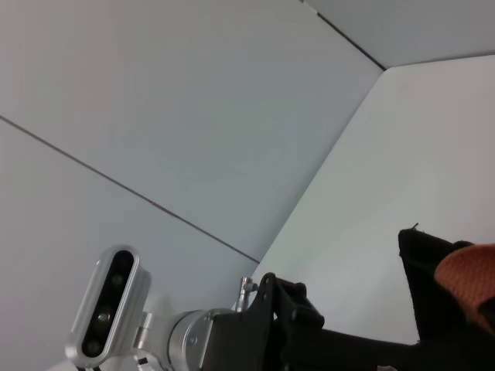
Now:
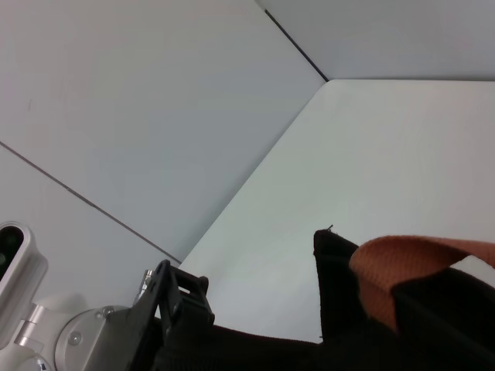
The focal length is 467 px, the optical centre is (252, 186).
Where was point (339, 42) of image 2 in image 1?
[392, 30]
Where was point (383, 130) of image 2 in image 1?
[446, 112]
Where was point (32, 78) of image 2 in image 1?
[110, 107]
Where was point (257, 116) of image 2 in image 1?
[317, 114]
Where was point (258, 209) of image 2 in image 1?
[328, 205]
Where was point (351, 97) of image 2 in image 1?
[410, 84]
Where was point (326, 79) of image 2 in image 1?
[384, 68]
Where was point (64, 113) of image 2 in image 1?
[141, 134]
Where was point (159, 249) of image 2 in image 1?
[238, 251]
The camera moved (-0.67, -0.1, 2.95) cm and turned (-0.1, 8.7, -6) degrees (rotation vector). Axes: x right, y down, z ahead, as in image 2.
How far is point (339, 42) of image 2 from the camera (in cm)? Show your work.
Same point in image 1: (392, 30)
Lens distortion: small
With the camera's turn undone = (392, 30) rotated by (0.1, -8.7, 6) degrees = (333, 46)
Parallax in x = 333 - 339 = -6 px, too small to triangulate
Depth by eye: about 68.4 cm
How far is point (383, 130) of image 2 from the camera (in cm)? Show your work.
Same point in image 1: (446, 112)
Lens distortion: small
With the camera's turn undone = (446, 112) rotated by (0.1, -8.7, 6) degrees = (374, 131)
Parallax in x = 374 - 383 = -9 px, too small to triangulate
Depth by eye: about 60.1 cm
